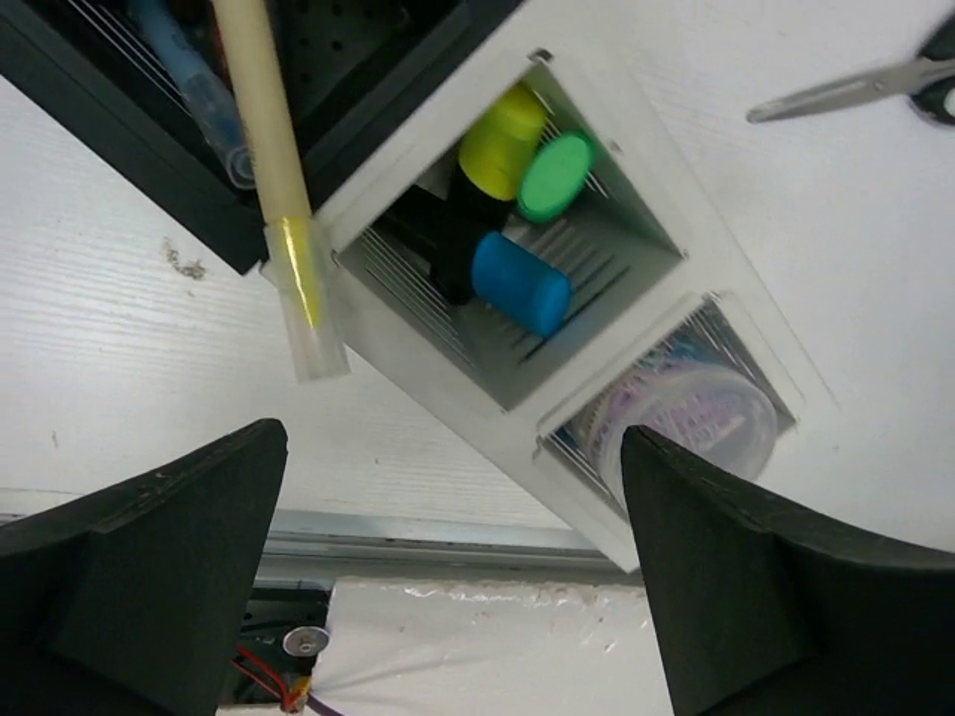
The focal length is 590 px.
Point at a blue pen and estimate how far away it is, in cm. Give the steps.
Location: (191, 82)
Opposite edges: (182, 99), (218, 78)
Apparent span = √((218 - 182)² + (99 - 78)²) = 42 px
Actual span ≈ 1.1 cm
Depth = focal length · actual span / apparent span = 590 · 1.1 / 42 = 15.5 cm
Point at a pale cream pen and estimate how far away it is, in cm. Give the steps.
Location: (269, 164)
Opposite edges: (257, 192), (303, 181)
Apparent span = √((303 - 257)² + (192 - 181)²) = 47 px
Actual span ≈ 1.1 cm
Depth = focal length · actual span / apparent span = 590 · 1.1 / 47 = 13.8 cm
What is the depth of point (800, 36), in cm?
28.4
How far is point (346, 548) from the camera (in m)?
0.371
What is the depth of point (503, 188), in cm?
19.6
